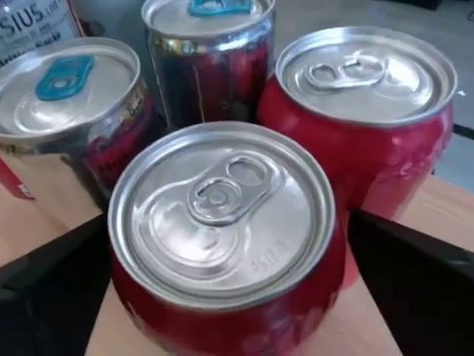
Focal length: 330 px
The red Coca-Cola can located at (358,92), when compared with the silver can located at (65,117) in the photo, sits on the right.
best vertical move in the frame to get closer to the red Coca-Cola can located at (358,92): up
